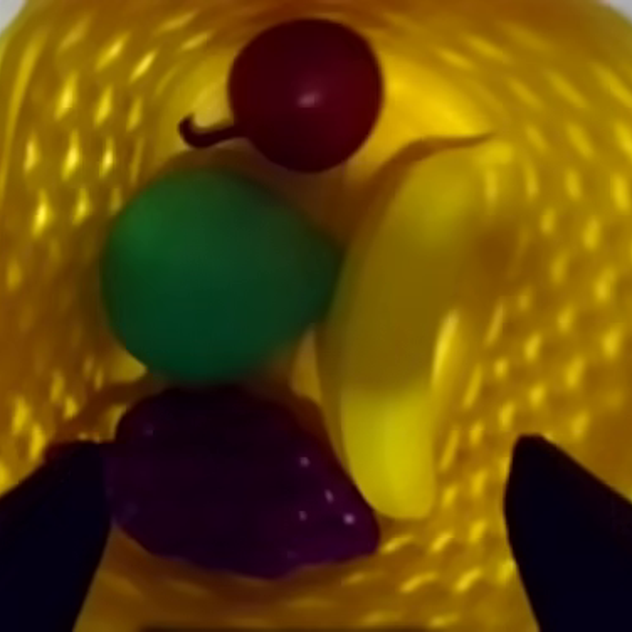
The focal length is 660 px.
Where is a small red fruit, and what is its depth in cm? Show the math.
Location: (305, 91)
Opposite edges: (230, 75), (379, 112)
Size in pixels = sqrt((379 - 230)^2 + (112 - 75)^2) = 154 px
Physical size: about 4.3 cm
Depth = focal length * physical size / size in pixels = 660 * 4.3 / 154 = 18.4 cm
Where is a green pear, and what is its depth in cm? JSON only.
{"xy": [210, 276], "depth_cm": 16.9}
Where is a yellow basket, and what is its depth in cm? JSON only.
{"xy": [592, 221], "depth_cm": 19.3}
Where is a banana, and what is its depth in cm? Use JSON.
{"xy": [414, 337], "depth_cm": 21.1}
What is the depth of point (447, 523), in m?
0.23
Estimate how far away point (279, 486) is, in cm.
20.6
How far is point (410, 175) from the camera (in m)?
0.21
